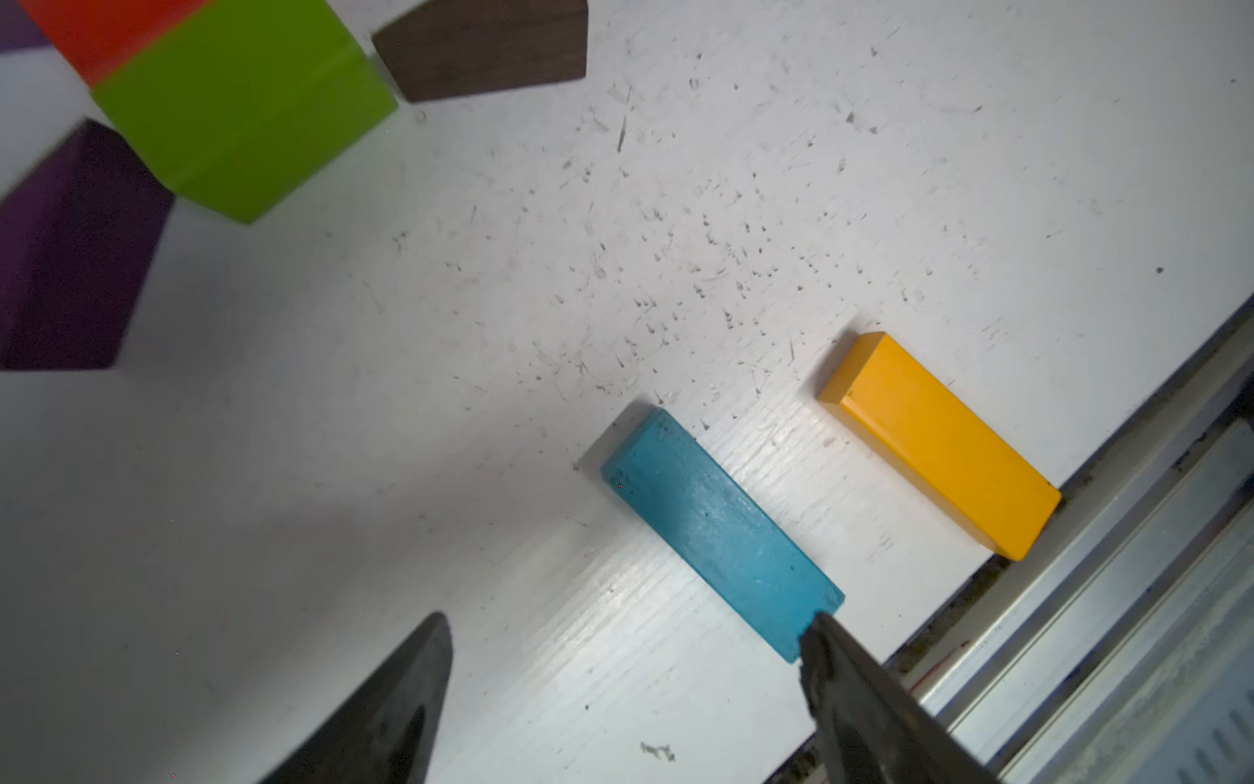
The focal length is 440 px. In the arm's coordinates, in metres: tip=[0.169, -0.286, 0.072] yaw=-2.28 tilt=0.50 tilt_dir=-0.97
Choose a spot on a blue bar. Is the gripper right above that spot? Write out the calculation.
Blue bar: at (663, 475)
Where the gripper would land: (600, 536)
Gap right in the image: about 0.019 m
Gap up in the image: about 0.022 m
Image right, in the arm's axes = (cos(yaw), sin(yaw)) = (cos(-2.28), sin(-2.28)) = (-0.651, -0.759)
Image up, in the arm's axes = (-sin(yaw), cos(yaw)) = (0.759, -0.651)
Move = gap right * image right + gap up * image up = 0.019 * (-0.651, -0.759) + 0.022 * (0.759, -0.651) = (0.004, -0.029) m
Target = tip + move = (0.169, -0.286) + (0.004, -0.029) = (0.173, -0.315) m
Length of the move = sqrt(0.004^2 + (-0.029)^2) = 0.029 m
Lined up (within 0.02 m)? 0.029 >= 0.02, so no
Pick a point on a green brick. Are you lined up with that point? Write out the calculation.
Green brick: at (255, 91)
Where the gripper would land: (600, 536)
Gap right in the image: about -0.092 m
Gap up in the image: about 0.121 m
Image right, in the arm's axes = (cos(yaw), sin(yaw)) = (cos(-2.28), sin(-2.28)) = (-0.651, -0.759)
Image up, in the arm's axes = (-sin(yaw), cos(yaw)) = (0.759, -0.651)
Move = gap right * image right + gap up * image up = -0.092 * (-0.651, -0.759) + 0.121 * (0.759, -0.651) = (0.152, -0.009) m
Target = tip + move = (0.169, -0.286) + (0.152, -0.009) = (0.321, -0.295) m
Length of the move = sqrt(0.152^2 + (-0.009)^2) = 0.152 m
Lined up (within 0.02 m)? 0.152 >= 0.02, so no
